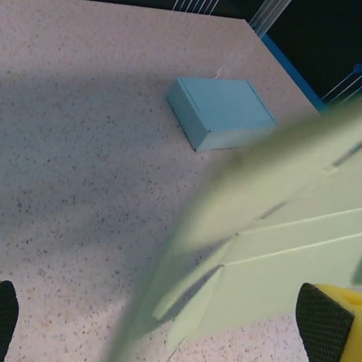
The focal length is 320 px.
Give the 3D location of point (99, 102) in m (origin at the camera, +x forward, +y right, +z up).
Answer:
(0.423, -0.111, 0.107)

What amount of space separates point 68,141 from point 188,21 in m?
0.438

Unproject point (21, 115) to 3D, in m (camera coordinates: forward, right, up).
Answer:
(0.352, -0.185, 0.076)

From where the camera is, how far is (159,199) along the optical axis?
15.19 inches

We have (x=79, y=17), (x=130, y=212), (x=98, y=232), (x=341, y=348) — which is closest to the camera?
(x=341, y=348)

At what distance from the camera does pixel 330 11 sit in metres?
0.725

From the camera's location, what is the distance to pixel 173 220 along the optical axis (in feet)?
1.247

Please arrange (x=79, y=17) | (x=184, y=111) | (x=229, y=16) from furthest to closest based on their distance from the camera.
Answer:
(x=229, y=16), (x=79, y=17), (x=184, y=111)

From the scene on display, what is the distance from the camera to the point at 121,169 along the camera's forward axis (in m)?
0.382

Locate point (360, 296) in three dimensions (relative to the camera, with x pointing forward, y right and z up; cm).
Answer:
(8.3, 4.5, -2.9)

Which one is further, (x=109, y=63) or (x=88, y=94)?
(x=109, y=63)

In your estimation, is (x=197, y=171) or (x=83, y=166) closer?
(x=83, y=166)

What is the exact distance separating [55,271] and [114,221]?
0.268ft

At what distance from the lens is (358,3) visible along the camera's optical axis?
68.6 cm

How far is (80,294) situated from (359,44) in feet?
2.422

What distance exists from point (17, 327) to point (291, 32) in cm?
83.9

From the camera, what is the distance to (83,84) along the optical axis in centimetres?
42.5

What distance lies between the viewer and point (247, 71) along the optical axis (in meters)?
0.664

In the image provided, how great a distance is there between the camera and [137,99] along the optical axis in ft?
1.515

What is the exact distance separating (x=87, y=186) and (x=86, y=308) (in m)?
0.130

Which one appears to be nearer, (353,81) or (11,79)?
(11,79)

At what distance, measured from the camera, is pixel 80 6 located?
0.515 metres

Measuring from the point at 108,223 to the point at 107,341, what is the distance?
0.379 ft
